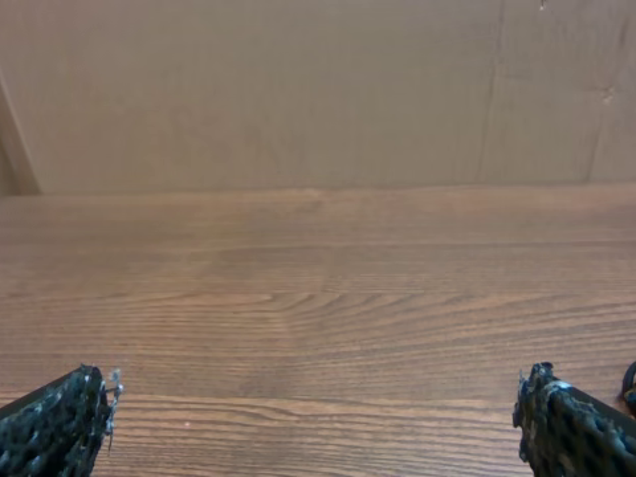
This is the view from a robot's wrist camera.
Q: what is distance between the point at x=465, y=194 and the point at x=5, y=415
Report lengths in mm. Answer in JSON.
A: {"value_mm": 567}
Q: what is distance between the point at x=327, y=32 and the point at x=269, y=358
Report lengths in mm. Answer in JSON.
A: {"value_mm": 398}
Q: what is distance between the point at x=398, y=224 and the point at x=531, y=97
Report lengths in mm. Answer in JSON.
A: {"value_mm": 242}
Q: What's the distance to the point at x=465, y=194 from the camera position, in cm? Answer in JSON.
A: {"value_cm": 57.2}
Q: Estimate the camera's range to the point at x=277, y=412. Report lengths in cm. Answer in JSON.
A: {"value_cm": 29.0}
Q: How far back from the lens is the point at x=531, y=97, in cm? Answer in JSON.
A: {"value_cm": 54.2}
